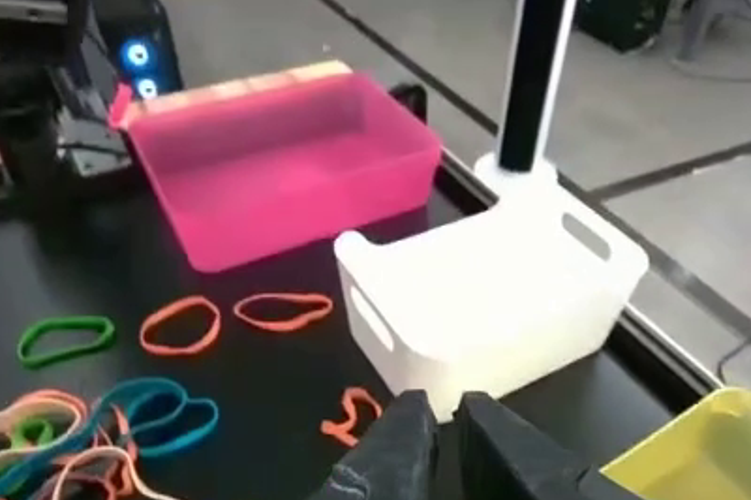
Measured across, the magenta basket seen at x=282, y=164 comes to 10.4 in.
From the image, the width of the white basket seen at x=487, y=299 is estimated at 8.1 in.
The yellow basket seen at x=733, y=470 is at a depth of 14.9 in.
From the viewpoint of this photo, the magenta basket seen at x=282, y=164 is 25.6 in away.
